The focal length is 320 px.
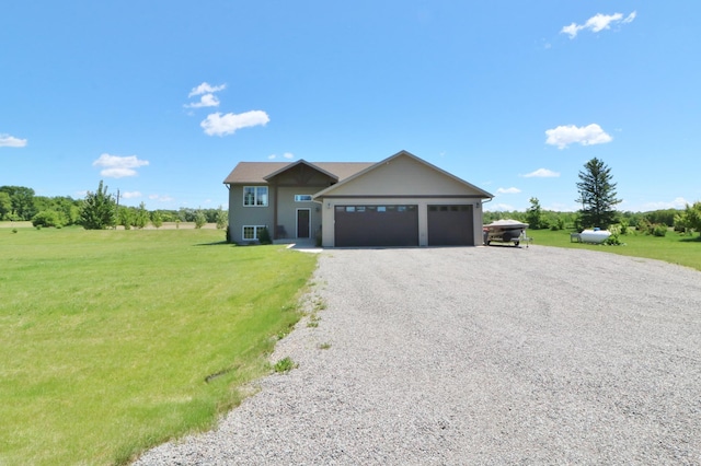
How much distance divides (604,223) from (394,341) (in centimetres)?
4745

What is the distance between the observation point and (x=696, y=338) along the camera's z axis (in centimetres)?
474

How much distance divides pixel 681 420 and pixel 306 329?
444cm

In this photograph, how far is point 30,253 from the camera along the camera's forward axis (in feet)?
61.5

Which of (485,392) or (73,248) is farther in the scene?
(73,248)

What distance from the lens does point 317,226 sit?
892 inches

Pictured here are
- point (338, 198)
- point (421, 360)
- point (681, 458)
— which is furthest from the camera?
point (338, 198)

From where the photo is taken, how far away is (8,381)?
4.99 metres

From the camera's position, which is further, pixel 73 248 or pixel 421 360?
pixel 73 248

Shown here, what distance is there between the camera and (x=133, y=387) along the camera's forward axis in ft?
15.3

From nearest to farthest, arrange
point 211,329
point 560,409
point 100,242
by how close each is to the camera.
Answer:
1. point 560,409
2. point 211,329
3. point 100,242

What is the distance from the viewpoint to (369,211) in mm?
18281

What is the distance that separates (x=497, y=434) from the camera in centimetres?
266

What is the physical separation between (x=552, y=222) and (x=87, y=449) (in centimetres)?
4738

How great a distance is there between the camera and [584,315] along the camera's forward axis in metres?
5.88

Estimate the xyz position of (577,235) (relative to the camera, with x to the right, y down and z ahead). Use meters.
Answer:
(16.24, 0.20, 23.16)

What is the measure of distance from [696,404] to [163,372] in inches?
260

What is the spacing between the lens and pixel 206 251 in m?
18.3

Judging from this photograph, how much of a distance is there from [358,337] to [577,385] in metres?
2.75

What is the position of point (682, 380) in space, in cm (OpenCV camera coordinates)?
(362, 160, 353)

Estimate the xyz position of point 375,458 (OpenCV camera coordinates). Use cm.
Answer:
(18, 168, 241)

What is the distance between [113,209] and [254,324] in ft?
137

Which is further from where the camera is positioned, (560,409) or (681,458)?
(560,409)
